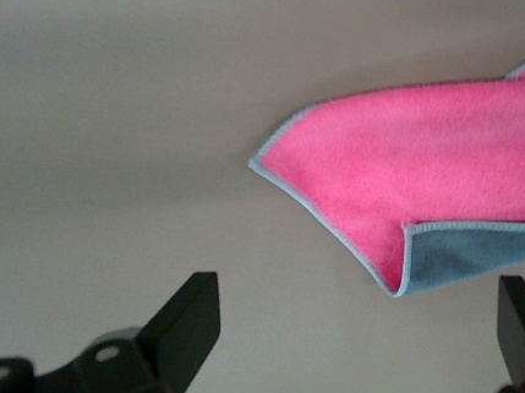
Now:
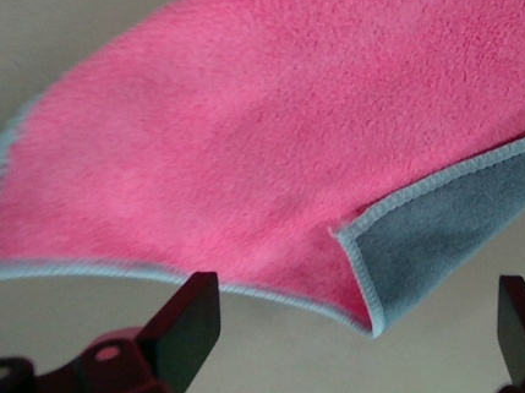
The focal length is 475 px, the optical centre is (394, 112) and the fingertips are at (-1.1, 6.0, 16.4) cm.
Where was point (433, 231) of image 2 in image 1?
[452, 253]
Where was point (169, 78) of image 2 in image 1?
[370, 119]
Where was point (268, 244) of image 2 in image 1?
[365, 218]
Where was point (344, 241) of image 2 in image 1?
[406, 233]
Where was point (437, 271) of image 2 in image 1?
[445, 276]
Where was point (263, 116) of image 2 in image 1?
[397, 153]
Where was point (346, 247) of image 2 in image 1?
[406, 237]
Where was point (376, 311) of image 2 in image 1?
[405, 279]
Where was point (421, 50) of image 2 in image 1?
[486, 153]
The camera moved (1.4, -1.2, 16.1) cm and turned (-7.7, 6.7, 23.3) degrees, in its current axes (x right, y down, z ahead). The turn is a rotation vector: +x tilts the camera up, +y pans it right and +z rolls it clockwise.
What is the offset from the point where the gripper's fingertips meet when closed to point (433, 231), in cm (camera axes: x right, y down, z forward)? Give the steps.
Match in image 1: (452, 253)
Lens distortion: small
Without the rotation = (452, 253) rotated by (7.7, -6.7, -23.3) degrees = (433, 164)
Parallax in y = 164 − 231 = -67 px
Pixels from centre = 164 − 112 = 52 px
Depth = (focal length × move down − pixels from centre × move ahead) / parallax = (475 × (-1.2) − 52 × 16.1) / (-67) = (-570 − 837.2) / (-67) = -1407.2 / (-67) = 21.0 cm
Right of the camera = (x − centre x) × depth / focal length = (433 − 394) × 21.0 / 475 = 1.7 cm
Down from the camera = (y − centre y) × depth / focal length = (231 − 112) × 21.0 / 475 = 5.3 cm
Offset = (right, down, depth) − fingertips = (1.7, 5.3, 21.0) − (-1.1, 6.0, 16.4) = (2.8, -0.7, 4.6) cm
Between the fingers? no
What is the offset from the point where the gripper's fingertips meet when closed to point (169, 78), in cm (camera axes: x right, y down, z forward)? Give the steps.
Match in image 1: (370, 119)
Lens distortion: small
Without the rotation = (370, 119) rotated by (7.7, -6.7, -23.3) degrees = (307, 77)
Parallax in x = 307 − 169 = 138 px
Pixels from centre = 307 − 394 = -87 px
Depth = (focal length × move right − pixels from centre × move ahead) / parallax = (475 × 1.4 − (-87) × 16.1) / 138 = (665 − (-1400.7)) / 138 = 2065.7 / 138 = 15.0 cm
Right of the camera = (x − centre x) × depth / focal length = (169 − 394) × 15.0 / 475 = -7.1 cm
Down from the camera = (y − centre y) × depth / focal length = (78 − 112) × 15.0 / 475 = -1.1 cm
Offset = (right, down, depth) − fingertips = (-7.1, -1.1, 15.0) − (-1.1, 6.0, 16.4) = (-6.0, -7.1, -1.4) cm
Between the fingers? no
